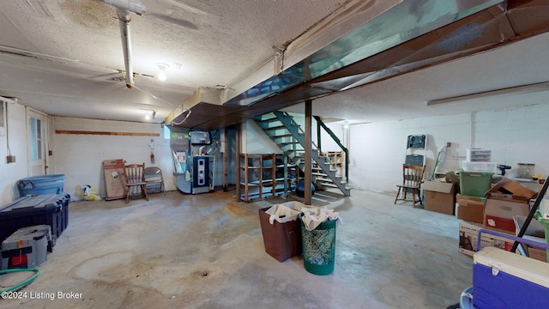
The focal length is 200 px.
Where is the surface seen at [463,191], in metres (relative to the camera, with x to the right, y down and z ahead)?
(3.52, 0.69, 3.78)

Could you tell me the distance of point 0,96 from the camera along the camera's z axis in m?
3.02

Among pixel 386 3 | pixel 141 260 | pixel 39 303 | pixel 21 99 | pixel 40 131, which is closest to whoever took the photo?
pixel 386 3

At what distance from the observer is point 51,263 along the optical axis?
89.7 inches

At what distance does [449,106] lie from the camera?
3883 mm

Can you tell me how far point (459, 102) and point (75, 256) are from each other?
610 cm

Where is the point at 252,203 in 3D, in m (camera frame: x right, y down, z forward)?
(-0.51, 1.16, 4.76)

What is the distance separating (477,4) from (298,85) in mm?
1588

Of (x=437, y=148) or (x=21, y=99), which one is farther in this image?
(x=437, y=148)

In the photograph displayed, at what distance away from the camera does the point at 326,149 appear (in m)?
6.77

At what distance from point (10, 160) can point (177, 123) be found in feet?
8.60

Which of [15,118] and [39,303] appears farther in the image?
[15,118]

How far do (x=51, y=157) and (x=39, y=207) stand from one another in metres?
3.22

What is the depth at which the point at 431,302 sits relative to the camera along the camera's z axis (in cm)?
172

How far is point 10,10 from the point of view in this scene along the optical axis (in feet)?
3.92

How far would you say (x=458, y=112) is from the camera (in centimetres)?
445

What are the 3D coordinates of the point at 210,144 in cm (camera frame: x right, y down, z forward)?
(-205, -32, 652)

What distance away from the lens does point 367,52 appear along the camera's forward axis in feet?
4.63

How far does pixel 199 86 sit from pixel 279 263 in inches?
96.7

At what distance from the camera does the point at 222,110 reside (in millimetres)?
3373

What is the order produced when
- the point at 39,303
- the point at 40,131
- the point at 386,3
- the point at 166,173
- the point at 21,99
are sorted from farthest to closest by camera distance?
the point at 166,173 → the point at 40,131 → the point at 21,99 → the point at 39,303 → the point at 386,3

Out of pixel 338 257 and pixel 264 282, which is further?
pixel 338 257

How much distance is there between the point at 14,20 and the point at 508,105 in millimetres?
6522
